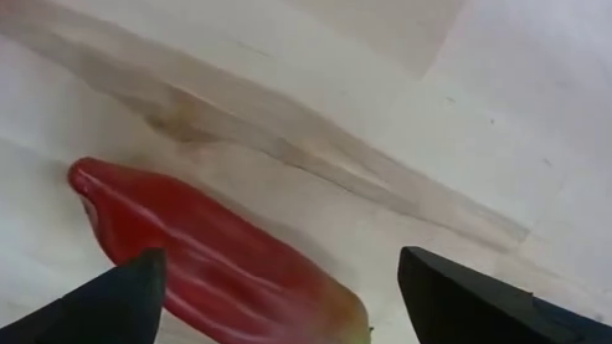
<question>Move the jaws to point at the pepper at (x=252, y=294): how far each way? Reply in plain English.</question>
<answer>1.1 cm to the left and 2.5 cm down, then it's aligned.</answer>
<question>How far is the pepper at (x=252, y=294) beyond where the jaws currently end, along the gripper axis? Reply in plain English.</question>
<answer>2.4 cm.</answer>
